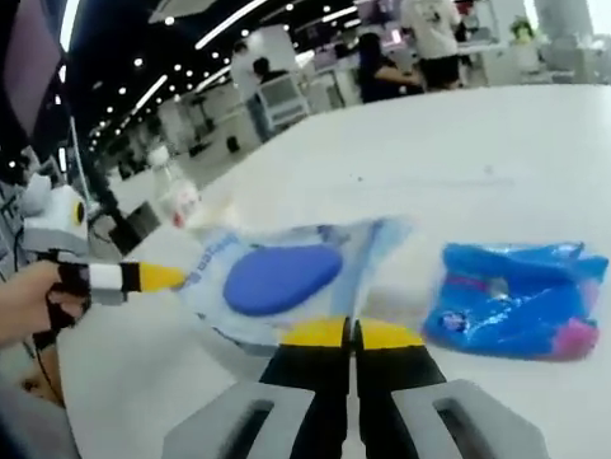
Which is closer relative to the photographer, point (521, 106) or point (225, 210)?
point (225, 210)

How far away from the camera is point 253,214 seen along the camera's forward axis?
0.457m

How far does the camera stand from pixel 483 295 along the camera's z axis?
0.507 feet

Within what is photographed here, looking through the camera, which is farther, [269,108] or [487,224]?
[269,108]

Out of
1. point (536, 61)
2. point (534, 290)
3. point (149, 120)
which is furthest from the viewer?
point (149, 120)

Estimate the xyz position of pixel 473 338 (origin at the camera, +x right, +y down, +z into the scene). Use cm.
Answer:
(10.7, 7.7, 14.4)

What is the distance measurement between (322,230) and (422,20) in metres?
2.464

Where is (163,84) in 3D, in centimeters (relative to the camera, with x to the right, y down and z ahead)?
(-279.1, -254.6, 400.4)

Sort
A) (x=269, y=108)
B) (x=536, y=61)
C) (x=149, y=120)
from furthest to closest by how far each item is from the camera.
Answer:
(x=149, y=120) > (x=269, y=108) > (x=536, y=61)

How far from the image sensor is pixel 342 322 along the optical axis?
0.346 feet

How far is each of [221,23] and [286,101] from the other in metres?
2.483

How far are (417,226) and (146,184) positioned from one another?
7.052 feet

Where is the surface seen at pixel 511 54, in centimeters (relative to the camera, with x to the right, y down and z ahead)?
(191.0, -166.2, 159.2)

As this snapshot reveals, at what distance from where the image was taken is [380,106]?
80.6 cm

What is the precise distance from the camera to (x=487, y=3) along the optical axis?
2.589m

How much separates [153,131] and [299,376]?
5116mm

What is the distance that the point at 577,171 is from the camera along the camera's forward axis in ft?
0.661

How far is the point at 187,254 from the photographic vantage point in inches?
17.13

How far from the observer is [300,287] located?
6.34 inches

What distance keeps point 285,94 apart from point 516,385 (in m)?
2.984

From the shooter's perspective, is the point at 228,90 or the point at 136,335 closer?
the point at 136,335

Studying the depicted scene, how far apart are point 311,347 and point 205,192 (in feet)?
2.288

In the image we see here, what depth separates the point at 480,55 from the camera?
1.790 metres
